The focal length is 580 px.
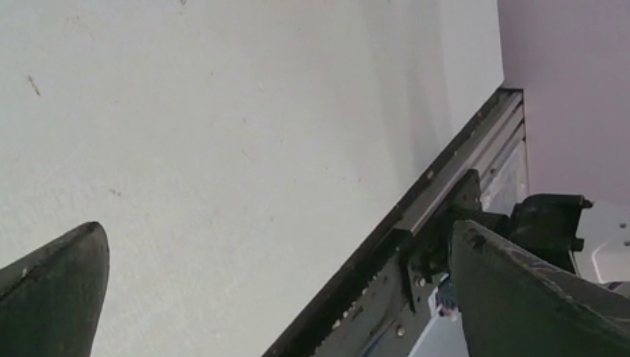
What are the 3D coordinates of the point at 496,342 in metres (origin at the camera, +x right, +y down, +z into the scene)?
(0.036, 0.033, 0.118)

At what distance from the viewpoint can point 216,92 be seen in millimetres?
358

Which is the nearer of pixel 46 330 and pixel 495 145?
pixel 46 330

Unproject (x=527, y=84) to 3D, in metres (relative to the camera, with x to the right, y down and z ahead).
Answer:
(0.304, -0.135, 0.846)

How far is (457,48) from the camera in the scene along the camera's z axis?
2.178 ft

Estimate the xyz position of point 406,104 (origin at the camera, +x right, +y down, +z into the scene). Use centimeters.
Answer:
(8.8, -7.2, 57.1)

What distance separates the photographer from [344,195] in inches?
19.40

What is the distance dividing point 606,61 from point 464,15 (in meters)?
0.236

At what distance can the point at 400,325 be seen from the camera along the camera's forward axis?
594mm

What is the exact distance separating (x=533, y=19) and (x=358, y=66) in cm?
41.7

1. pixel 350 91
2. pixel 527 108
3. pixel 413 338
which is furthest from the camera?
pixel 527 108

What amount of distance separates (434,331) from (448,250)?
98mm

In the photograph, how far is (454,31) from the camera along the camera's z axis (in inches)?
25.78

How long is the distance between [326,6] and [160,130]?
189 mm

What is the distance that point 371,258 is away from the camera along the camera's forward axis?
0.544m

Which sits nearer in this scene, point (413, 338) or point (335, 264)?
point (335, 264)

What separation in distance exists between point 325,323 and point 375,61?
0.230 metres

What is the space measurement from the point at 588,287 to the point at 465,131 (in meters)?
0.627

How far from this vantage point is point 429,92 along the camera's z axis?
0.615 metres

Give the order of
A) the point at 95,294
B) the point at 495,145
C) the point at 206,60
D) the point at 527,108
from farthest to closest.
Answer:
the point at 527,108 → the point at 495,145 → the point at 206,60 → the point at 95,294

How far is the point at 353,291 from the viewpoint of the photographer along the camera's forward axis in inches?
20.44

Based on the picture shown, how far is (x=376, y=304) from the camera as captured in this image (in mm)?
549

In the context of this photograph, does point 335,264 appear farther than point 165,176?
Yes
